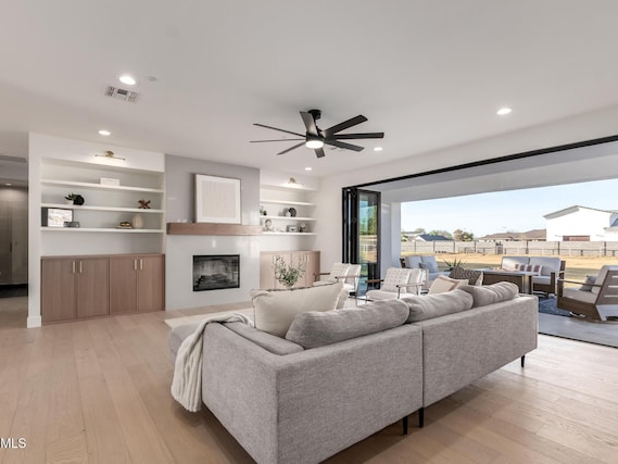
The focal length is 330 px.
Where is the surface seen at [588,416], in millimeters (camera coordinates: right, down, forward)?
(1874, 1242, 2309)

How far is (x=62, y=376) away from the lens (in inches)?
111

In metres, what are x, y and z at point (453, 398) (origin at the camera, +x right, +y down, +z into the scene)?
(1.10, 1.27, 2.59)

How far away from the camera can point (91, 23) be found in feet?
7.23

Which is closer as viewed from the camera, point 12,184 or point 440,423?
point 440,423

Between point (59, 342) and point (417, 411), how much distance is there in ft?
12.7

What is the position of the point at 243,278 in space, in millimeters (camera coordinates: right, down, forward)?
(-1281, 913, 6451)

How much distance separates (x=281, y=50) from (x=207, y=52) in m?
0.58

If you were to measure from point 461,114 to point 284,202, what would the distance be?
4.16 metres

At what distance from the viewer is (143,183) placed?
5874 mm

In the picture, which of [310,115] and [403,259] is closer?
[310,115]

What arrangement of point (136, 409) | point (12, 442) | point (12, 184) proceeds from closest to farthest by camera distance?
point (12, 442) < point (136, 409) < point (12, 184)

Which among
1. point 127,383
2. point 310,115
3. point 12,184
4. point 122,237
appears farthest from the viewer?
point 12,184

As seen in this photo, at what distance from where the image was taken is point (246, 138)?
4742 millimetres

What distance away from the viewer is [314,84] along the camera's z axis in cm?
313

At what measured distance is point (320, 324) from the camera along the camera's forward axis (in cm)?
174

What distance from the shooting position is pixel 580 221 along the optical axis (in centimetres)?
546

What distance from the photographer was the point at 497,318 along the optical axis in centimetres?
270

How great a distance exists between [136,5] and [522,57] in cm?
289

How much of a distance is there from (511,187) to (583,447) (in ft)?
17.3

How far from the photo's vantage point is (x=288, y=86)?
3159 mm

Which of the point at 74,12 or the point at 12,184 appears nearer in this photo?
the point at 74,12

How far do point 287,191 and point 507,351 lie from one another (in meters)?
5.85
